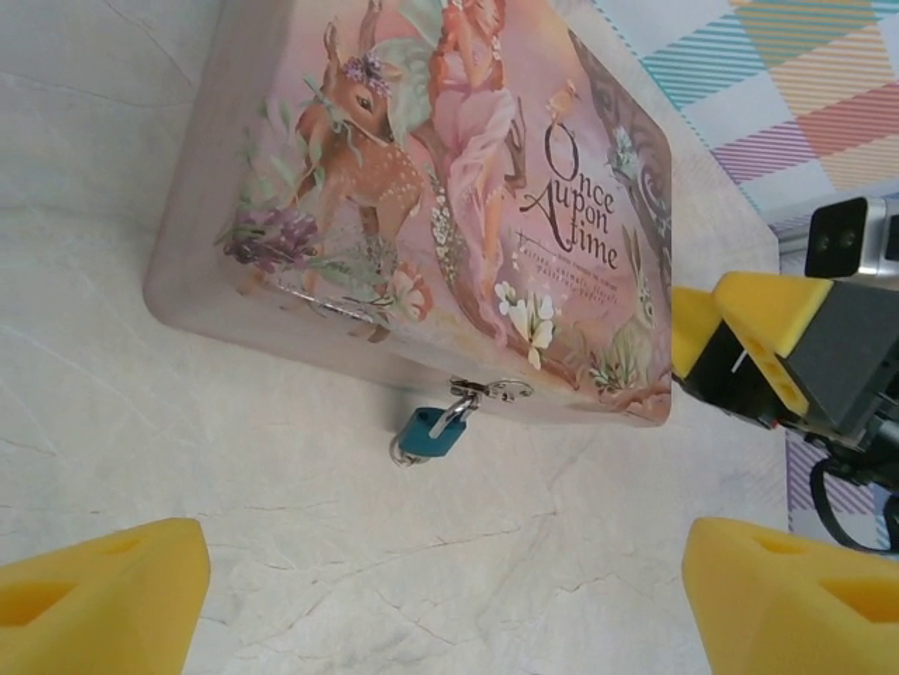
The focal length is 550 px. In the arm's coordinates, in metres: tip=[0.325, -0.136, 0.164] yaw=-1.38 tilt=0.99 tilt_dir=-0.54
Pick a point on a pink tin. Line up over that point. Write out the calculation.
Pink tin: at (422, 211)
Spot straight below the gripper: (151, 505)
Offset right in the image ≈ 0.046 m
Offset up in the image ≈ 0.095 m
Image right, in the arm's axes = (cos(yaw), sin(yaw)) = (cos(-1.38), sin(-1.38)) = (0.190, -0.982)
Image up, in the arm's axes = (-sin(yaw), cos(yaw)) = (0.982, 0.190)
Move = offset right × image right + offset up × image up = 0.046 × (0.190, -0.982) + 0.095 × (0.982, 0.190) = (0.102, -0.027) m
Goal = tip + move = (0.325, -0.136) + (0.102, -0.027) = (0.427, -0.163) m
Length of the move = √(0.102² + (-0.027)²) = 0.106 m
Already lined up (within 0.02 m)? 0.106 ≥ 0.02, so no
